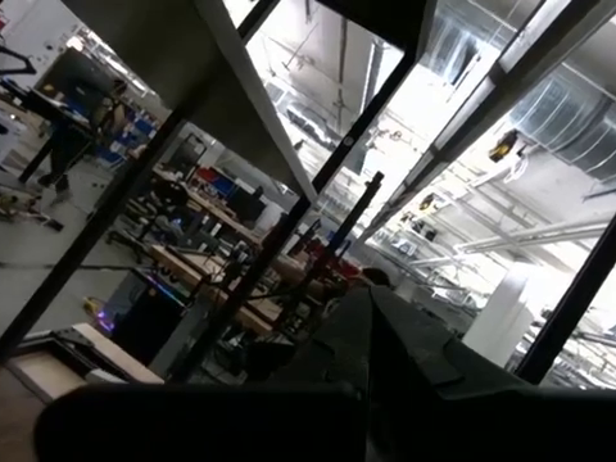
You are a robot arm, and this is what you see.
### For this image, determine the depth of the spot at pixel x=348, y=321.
That's 0.08 metres.

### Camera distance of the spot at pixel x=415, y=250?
4.18 metres from the camera.

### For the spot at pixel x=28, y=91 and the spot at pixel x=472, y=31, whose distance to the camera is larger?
Farther: the spot at pixel x=28, y=91

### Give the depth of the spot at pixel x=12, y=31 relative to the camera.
I'd say 3.19 metres.

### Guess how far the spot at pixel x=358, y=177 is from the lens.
It's about 4.06 metres away.

